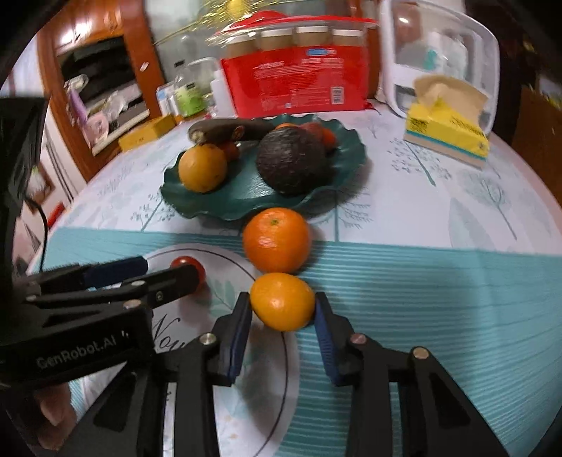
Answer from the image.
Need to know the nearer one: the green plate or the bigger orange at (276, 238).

bigger orange

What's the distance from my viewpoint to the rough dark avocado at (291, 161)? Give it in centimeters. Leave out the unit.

15.8

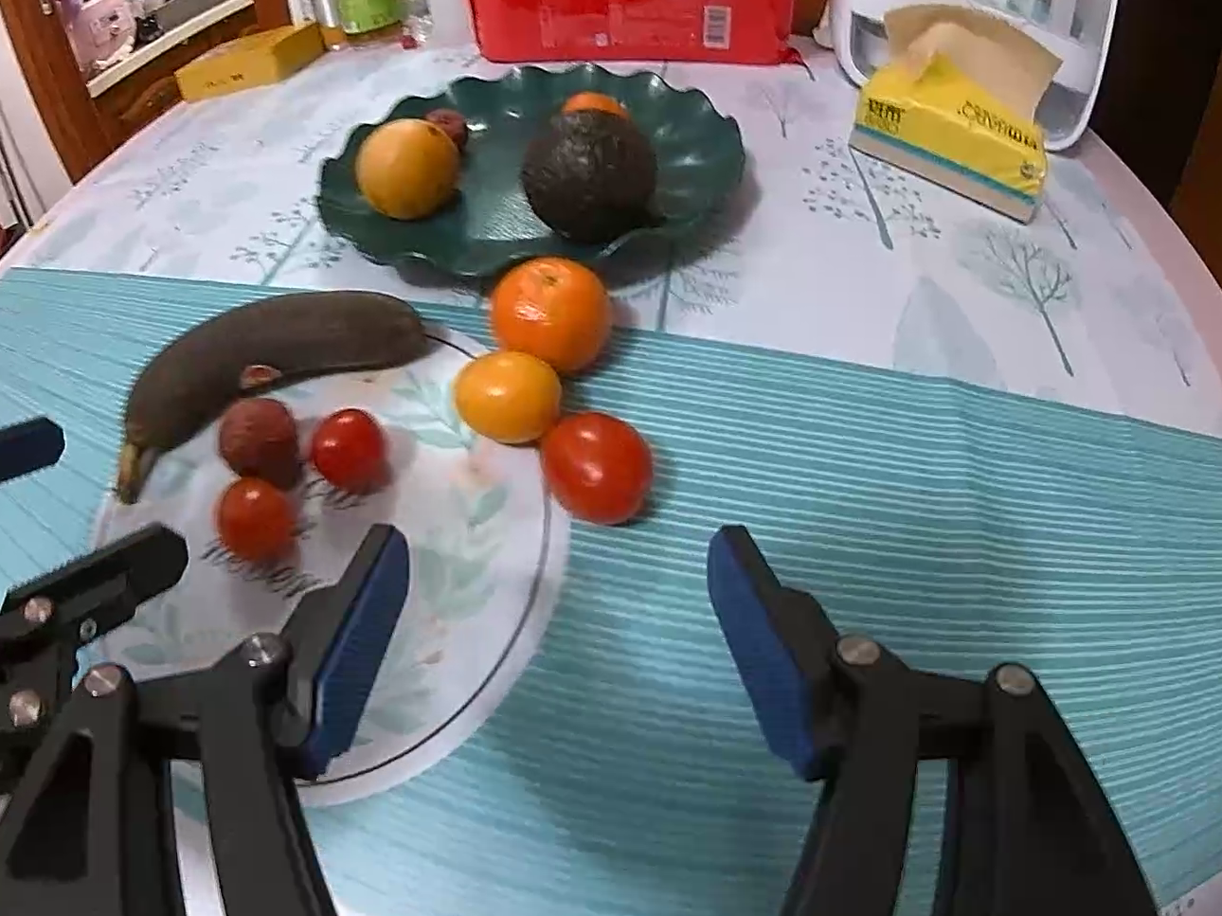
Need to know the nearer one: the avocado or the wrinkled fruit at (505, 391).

wrinkled fruit

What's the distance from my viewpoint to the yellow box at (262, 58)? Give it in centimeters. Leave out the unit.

52.2

